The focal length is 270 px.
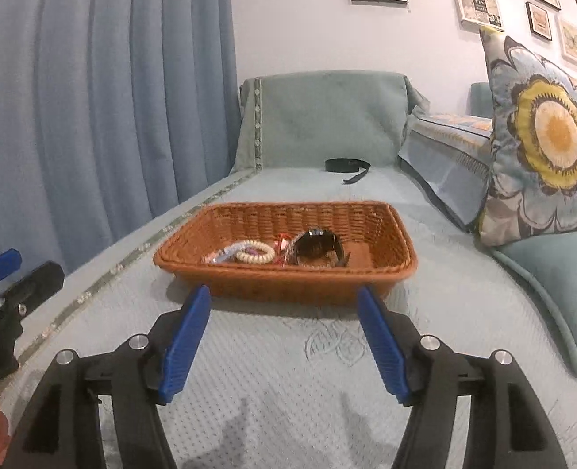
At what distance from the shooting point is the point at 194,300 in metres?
0.099

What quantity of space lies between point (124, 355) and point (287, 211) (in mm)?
359

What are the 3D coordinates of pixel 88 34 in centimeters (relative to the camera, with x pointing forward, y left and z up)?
(39.3, 49.7, 48.7)

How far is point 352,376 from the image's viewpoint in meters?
0.200

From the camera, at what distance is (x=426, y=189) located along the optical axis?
72.8 centimetres

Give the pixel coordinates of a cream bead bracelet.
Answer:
(255, 253)

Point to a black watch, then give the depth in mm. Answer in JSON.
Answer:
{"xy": [320, 244], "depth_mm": 321}

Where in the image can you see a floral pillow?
(552,133)

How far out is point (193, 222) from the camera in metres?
0.371

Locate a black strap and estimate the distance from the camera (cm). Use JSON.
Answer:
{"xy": [346, 164], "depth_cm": 102.5}

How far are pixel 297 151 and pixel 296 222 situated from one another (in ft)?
2.670

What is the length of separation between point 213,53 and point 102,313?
3.842 feet

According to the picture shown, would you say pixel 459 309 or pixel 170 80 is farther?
pixel 170 80

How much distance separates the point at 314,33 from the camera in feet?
3.574

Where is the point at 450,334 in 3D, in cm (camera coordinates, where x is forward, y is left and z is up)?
(22.6, -16.2, -10.2)

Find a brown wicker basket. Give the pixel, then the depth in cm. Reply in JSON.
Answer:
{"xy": [393, 244], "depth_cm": 30.0}

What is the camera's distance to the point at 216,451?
0.466 feet

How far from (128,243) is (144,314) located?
10.59 inches

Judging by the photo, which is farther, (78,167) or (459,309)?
(78,167)

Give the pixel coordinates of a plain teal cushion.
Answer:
(574, 288)

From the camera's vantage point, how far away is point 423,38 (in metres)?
0.983

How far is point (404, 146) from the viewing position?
100.7cm
